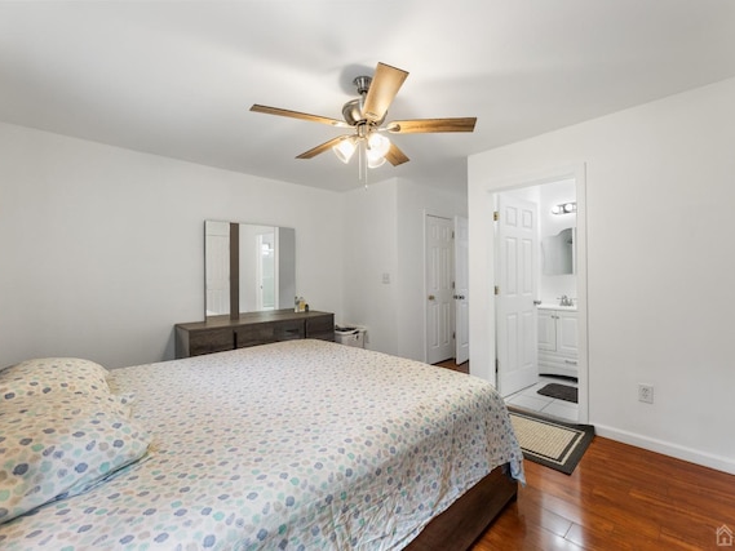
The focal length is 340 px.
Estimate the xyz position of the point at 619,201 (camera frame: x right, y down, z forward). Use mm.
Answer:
(1801, -526, 2358)

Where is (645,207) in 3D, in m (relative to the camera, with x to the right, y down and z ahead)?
(1.90, -0.47, 2.25)

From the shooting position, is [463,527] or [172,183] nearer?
[463,527]

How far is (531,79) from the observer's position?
192 centimetres

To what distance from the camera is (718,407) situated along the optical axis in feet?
6.53

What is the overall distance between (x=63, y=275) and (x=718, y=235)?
459 cm

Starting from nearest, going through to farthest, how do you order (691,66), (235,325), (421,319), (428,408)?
(428,408) < (691,66) < (235,325) < (421,319)

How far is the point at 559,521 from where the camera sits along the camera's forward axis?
1647 mm

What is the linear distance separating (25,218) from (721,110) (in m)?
4.74

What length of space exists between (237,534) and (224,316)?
3.05 metres

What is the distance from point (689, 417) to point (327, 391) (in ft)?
7.61

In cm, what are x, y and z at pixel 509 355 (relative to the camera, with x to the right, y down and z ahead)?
(139, 78, 326)

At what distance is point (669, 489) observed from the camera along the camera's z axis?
1.83 meters

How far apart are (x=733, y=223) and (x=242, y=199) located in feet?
13.1

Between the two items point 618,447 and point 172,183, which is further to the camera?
point 172,183

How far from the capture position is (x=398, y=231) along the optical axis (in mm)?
3934

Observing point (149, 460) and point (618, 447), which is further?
point (618, 447)

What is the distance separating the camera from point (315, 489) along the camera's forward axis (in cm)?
95

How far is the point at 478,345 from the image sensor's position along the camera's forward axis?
3168mm

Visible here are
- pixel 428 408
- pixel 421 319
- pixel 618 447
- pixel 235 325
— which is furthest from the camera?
pixel 421 319

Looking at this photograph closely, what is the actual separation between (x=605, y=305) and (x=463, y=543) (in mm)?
1905

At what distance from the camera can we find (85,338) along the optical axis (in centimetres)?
282

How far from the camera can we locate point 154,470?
39.2 inches
